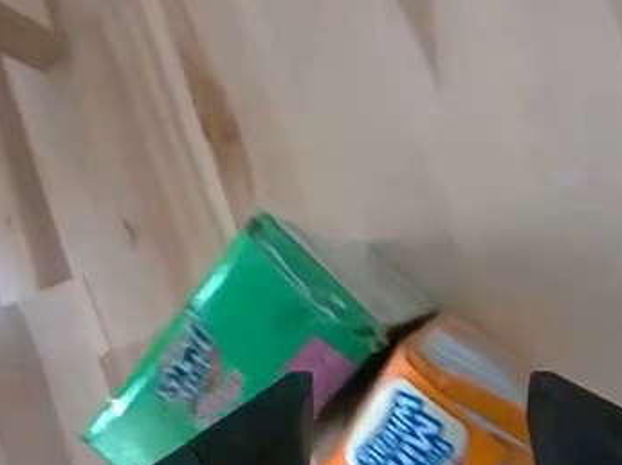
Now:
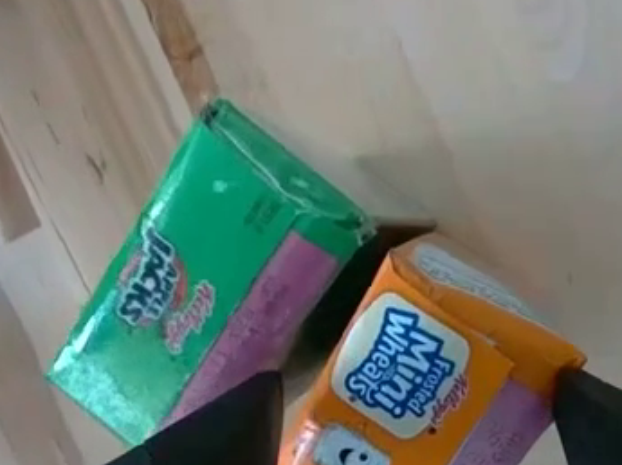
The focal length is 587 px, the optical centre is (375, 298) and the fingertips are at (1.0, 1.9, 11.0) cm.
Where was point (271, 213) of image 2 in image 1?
[299, 319]
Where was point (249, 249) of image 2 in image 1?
[277, 347]
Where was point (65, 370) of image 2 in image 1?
[101, 433]
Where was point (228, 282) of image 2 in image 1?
[255, 372]
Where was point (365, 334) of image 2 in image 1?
[376, 413]
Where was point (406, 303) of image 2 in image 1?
[413, 388]
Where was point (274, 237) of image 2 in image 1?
[300, 338]
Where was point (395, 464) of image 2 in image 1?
out of view
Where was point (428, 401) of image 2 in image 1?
out of view
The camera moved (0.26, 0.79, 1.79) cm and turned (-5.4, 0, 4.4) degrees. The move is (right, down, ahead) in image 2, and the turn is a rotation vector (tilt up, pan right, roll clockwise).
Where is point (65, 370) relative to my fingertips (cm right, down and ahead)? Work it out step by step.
Same point in image 1: (101, 433)
Lens distortion: small
Corrected for the turn = (101, 433) rotated by (5.4, 0, -4.4) degrees = (115, 396)
Parallax in x = 115 - 65 = 50 px
Pixels from centre = 115 - 375 = -260 px
Depth = (focal length × move right - pixels from centre × move ahead) / parallax = (587 × 0.26 - (-260) × 1.79) / 50 = (152.62 - (-465.4)) / 50 = 618.02 / 50 = 12.4 cm
Right of the camera = (x - centre x) × depth / focal length = (65 - 375) × 12.4 / 587 = -6.5 cm
Down from the camera = (y - centre y) × depth / focal length = (370 - 298) × 12.4 / 587 = 1.5 cm
From the fingertips = (right, down, depth) - fingertips = (-6.5, 1.5, 12.4) - (1.0, 1.9, 11.0) = (-7.5, -0.4, 1.4) cm
Between the fingers? no
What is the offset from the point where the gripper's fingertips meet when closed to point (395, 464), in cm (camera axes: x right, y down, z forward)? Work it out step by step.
Same point in image 1: out of view, so can't triangulate
Depth by eye ≈ 10.6 cm
Right of the camera = (x - centre x) × depth / focal length = (395 - 375) × 10.6 / 587 = 0.4 cm
Down from the camera = (y - centre y) × depth / focal length = (464 - 298) × 10.6 / 587 = 3.0 cm
From the fingertips = (right, down, depth) - fingertips = (0.4, 3.0, 10.6) - (1.0, 1.9, 11.0) = (-0.6, 1.1, -0.4) cm
Between the fingers? yes
